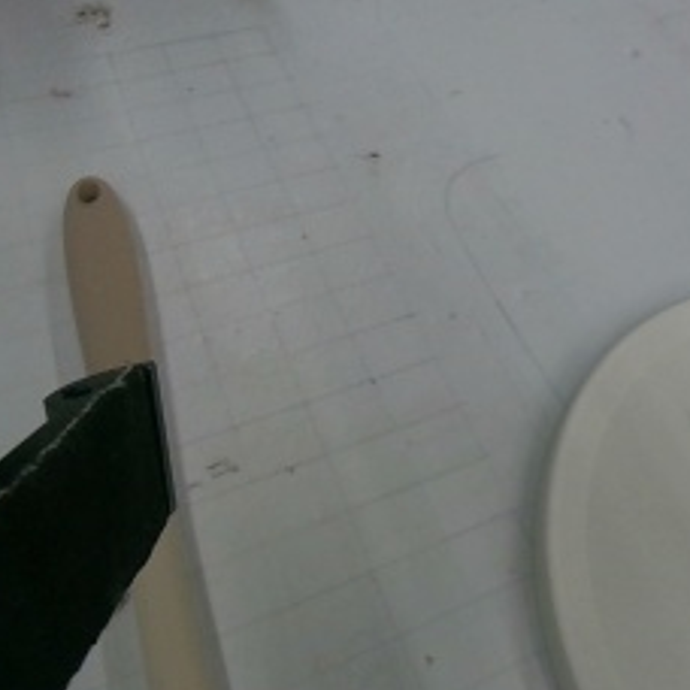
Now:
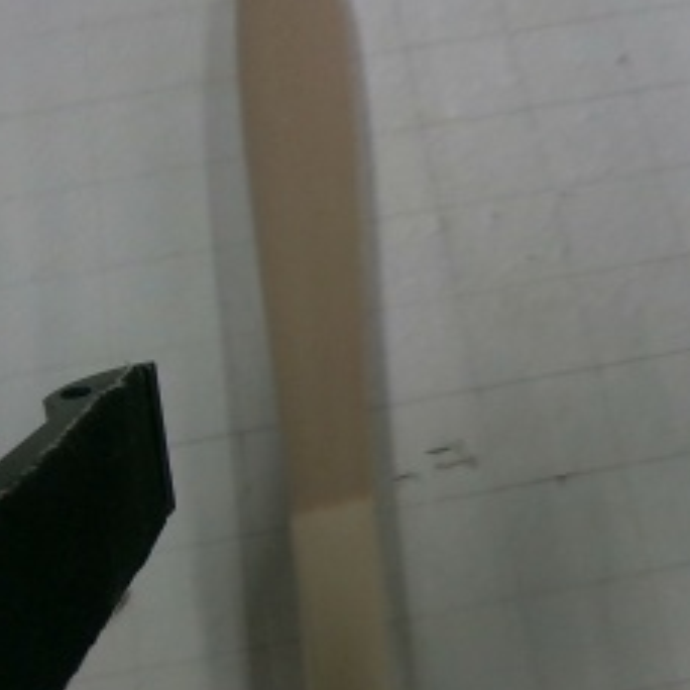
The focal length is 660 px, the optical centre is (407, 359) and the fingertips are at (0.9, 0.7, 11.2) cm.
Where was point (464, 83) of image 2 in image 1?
[211, 261]
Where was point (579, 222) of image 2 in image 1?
[287, 326]
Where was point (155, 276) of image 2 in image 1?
[17, 397]
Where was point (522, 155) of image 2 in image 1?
[249, 295]
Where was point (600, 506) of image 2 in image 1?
[316, 481]
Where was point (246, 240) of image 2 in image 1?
[79, 366]
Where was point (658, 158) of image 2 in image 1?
[329, 286]
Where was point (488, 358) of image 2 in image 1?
[240, 408]
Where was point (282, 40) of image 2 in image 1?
[94, 250]
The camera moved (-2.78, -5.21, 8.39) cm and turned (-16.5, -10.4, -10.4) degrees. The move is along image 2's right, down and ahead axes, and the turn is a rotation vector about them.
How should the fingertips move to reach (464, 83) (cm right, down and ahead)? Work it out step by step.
In image 1: (211, 261)
Lens distortion: small
Without the rotation = (211, 261) rotated by (16.5, 10.4, 10.4) degrees = (364, 34)
Parallax in x = 364 − 464 = -100 px
Pixels from centre = 364 − 407 = -43 px
Depth = (focal length × move right − pixels from centre × move ahead) / parallax = (660 × (-2.78) − (-43) × 8.39) / (-100) = (-1834.8 − (-360.77)) / (-100) = -1474.03 / (-100) = 14.7 cm
Right of the camera = (x − centre x) × depth / focal length = (464 − 407) × 14.7 / 660 = 1.3 cm
Down from the camera = (y − centre y) × depth / focal length = (83 − 359) × 14.7 / 660 = -6.1 cm
From the fingertips = (right, down, depth) − fingertips = (1.3, -6.1, 14.7) − (0.9, 0.7, 11.2) = (0.4, -6.8, 3.5) cm
Between the fingers? no
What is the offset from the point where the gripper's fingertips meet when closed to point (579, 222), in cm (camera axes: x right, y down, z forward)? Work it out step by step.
In image 1: (287, 326)
Lens distortion: small
Without the rotation = (287, 326) rotated by (16.5, 10.4, 10.4) degrees = (431, 118)
Parallax in x = 431 − 579 = -148 px
Pixels from centre = 431 − 407 = 24 px
Depth = (focal length × move right − pixels from centre × move ahead) / parallax = (660 × (-2.78) − 24 × 8.39) / (-148) = (-1834.8 − 201.36) / (-148) = -2036.16 / (-148) = 13.8 cm
Right of the camera = (x − centre x) × depth / focal length = (579 − 407) × 13.8 / 660 = 3.6 cm
Down from the camera = (y − centre y) × depth / focal length = (222 − 359) × 13.8 / 660 = -2.9 cm
From the fingertips = (right, down, depth) − fingertips = (3.6, -2.9, 13.8) − (0.9, 0.7, 11.2) = (2.7, -3.6, 2.6) cm
Between the fingers? no
